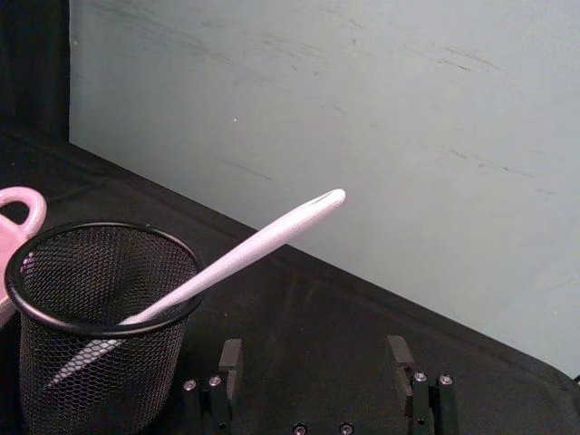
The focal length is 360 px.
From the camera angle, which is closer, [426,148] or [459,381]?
[459,381]

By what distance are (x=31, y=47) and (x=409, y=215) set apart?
839mm

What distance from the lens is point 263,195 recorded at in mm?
773

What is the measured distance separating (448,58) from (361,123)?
17.3 centimetres

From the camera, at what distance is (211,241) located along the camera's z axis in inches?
15.55

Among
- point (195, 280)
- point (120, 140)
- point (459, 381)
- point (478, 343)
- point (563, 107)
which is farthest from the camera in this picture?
point (120, 140)

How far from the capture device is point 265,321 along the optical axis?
1.074 ft

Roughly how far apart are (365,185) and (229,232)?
36.3 cm

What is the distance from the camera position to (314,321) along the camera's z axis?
0.345m

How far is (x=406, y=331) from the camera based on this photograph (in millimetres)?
372

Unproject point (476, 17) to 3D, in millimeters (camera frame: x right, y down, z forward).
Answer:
(290, -311, 547)

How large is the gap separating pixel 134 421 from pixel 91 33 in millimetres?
828

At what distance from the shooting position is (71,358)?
0.498 feet

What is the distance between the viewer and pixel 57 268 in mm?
187

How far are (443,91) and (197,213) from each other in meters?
0.458

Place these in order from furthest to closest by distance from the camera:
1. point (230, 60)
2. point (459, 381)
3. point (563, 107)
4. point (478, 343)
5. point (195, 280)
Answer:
point (230, 60) → point (563, 107) → point (478, 343) → point (459, 381) → point (195, 280)

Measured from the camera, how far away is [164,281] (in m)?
0.223

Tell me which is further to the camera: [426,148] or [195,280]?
[426,148]

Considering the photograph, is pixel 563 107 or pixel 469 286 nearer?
pixel 563 107

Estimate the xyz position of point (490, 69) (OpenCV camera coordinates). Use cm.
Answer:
(32.3, -23.8, 56.6)

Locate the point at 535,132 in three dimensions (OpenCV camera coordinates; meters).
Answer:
(0.403, -0.140, 0.579)

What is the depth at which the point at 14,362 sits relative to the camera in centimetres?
23.7

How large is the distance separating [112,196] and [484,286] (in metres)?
0.676
